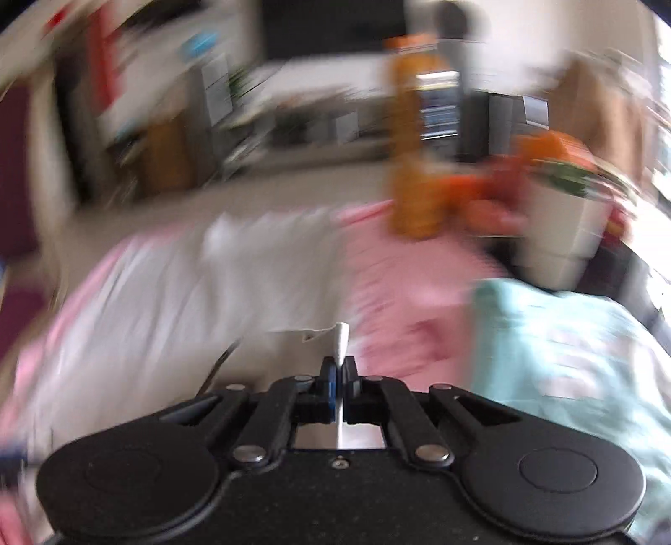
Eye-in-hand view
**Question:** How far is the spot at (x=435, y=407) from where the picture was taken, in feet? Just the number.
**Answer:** 0.3

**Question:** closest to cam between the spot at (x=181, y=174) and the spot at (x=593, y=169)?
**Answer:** spot at (x=593, y=169)

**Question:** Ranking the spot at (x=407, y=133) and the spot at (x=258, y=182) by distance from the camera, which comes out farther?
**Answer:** spot at (x=258, y=182)

